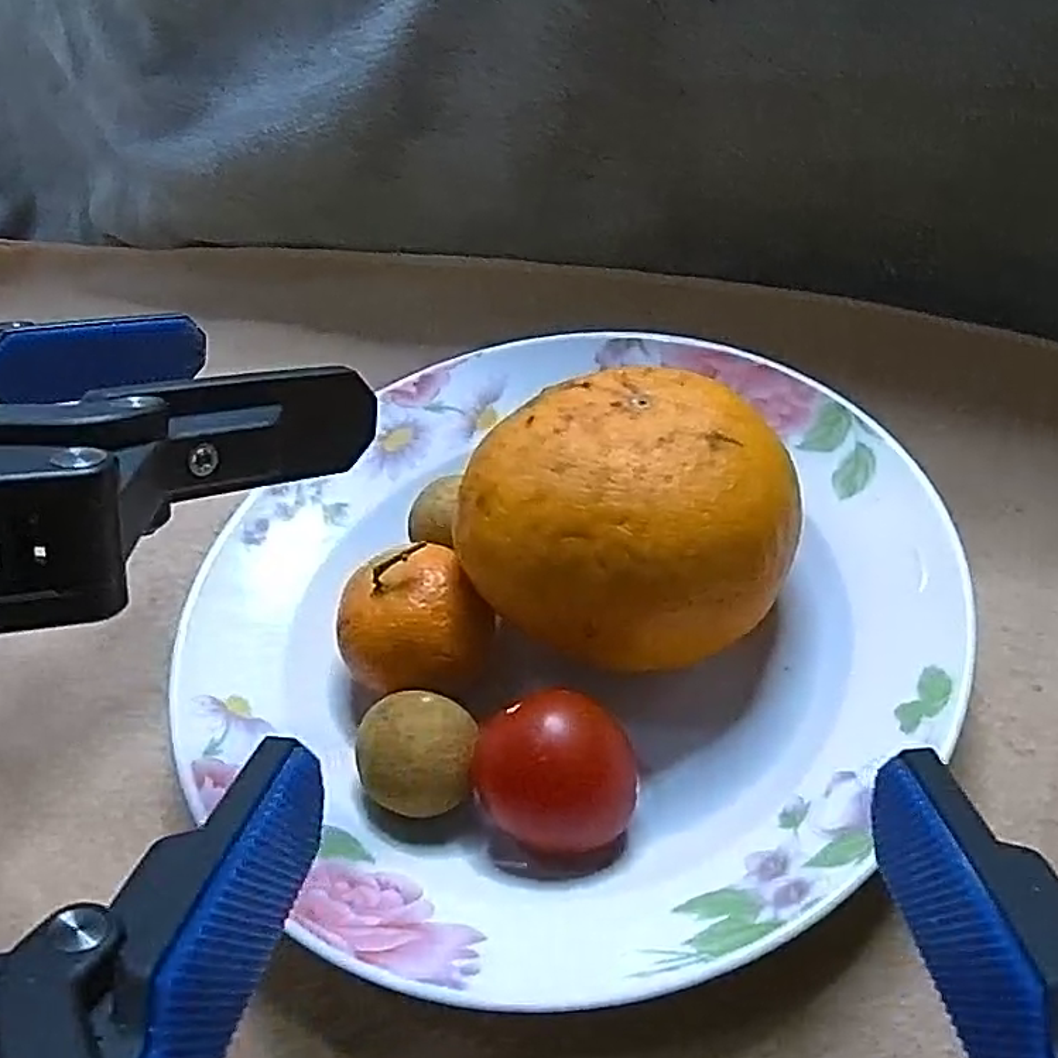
Which is the narrower of the two in the real world, the red tomato at (555, 767) or the large orange at (626, 512)?
(a) the red tomato (b) the large orange
a
Is the small tan fruit at (414, 742) to the right of the floral plate at (760, 747) or to the left of it, in the image?
(a) left (b) right
a
Looking through the camera, how would the red tomato at (555, 767) have to move, left/right, up/down and forward/back, to end up at the large orange at (626, 512)?
(a) 13 millimetres to the right, 48 millimetres up, 2 millimetres forward (b) 13 millimetres to the right, 48 millimetres down, 2 millimetres forward
a
On the screen, to get to the floral plate at (760, 747), which vertical direction does the large orange at (626, 512) need to take?
(a) up (b) down
b
